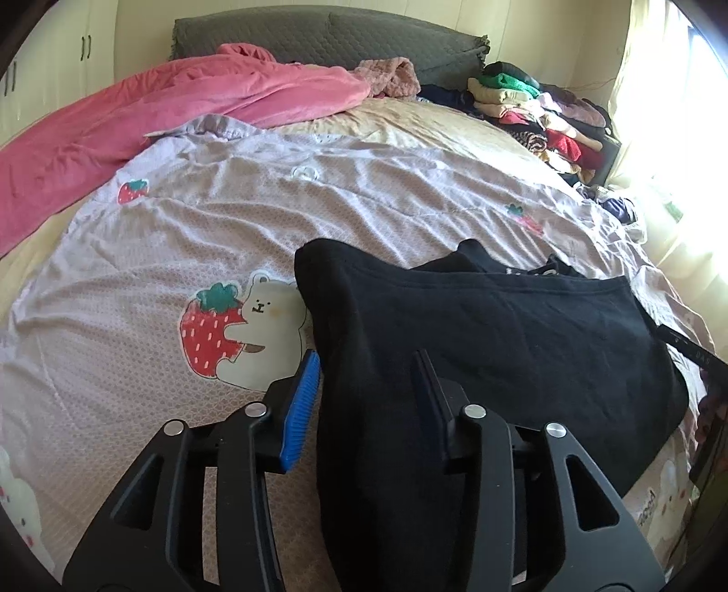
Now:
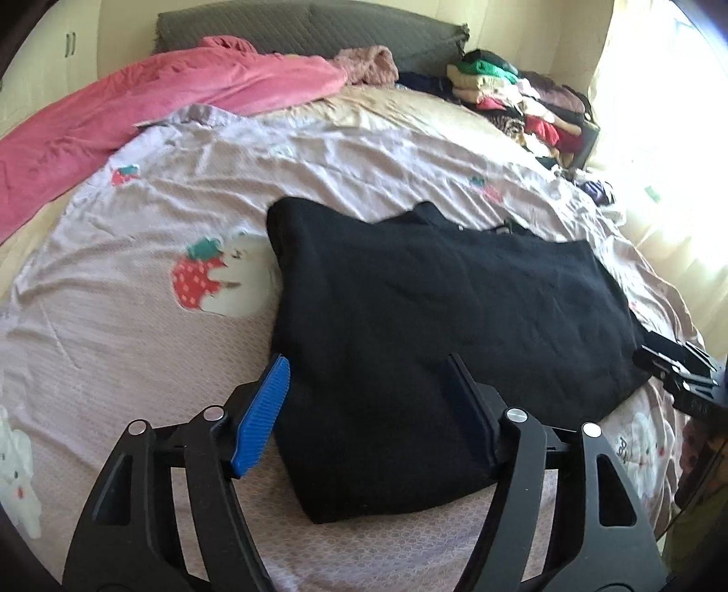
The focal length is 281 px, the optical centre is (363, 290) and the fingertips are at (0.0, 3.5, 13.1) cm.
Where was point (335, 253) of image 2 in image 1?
[382, 314]
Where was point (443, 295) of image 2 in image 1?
[503, 365]
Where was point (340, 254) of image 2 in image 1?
[387, 315]
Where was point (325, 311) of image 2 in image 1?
[372, 393]
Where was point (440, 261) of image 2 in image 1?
[495, 319]
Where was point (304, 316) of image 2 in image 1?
[346, 399]
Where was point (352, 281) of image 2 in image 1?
[403, 353]
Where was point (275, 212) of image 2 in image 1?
[312, 261]
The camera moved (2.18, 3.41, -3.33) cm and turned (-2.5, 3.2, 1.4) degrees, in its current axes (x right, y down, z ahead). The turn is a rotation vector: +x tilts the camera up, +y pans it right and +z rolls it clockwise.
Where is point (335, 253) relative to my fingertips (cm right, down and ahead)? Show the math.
Match in image 1: (382, 314)
Lens distortion: small
Corrected for the turn = (382, 314) rotated by (2.5, -3.2, -1.4) degrees = (367, 301)
Disparity in y = 301 - 253 = 48 px
Pixels from centre = 301 - 290 = 11 px
Depth = (focal length × move down - pixels from centre × move ahead) / disparity = (281 × 3.41 - 11 × (-3.33)) / 48 = (958.21 - (-36.63)) / 48 = 994.84 / 48 = 20.7 cm
Right of the camera = (x - centre x) × depth / focal length = (335 - 363) × 20.7 / 281 = -2.1 cm
Down from the camera = (y - centre y) × depth / focal length = (253 - 290) × 20.7 / 281 = -2.7 cm
From the fingertips = (right, down, depth) - fingertips = (-2.1, -2.7, 20.7) - (0.0, 3.5, 13.1) = (-2.1, -6.2, 7.6) cm
Is that point where the fingertips would close? no
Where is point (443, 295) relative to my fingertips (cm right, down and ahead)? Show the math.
Match in image 1: (503, 365)
Lens distortion: too large to triangulate
Depth by eye ≈ 19.5 cm
Right of the camera ≈ 5.7 cm
Down from the camera ≈ 0.3 cm
From the fingertips = (right, down, depth) - fingertips = (5.7, 0.3, 19.5) - (0.0, 3.5, 13.1) = (5.7, -3.2, 6.4) cm
Is that point where the fingertips would close? no
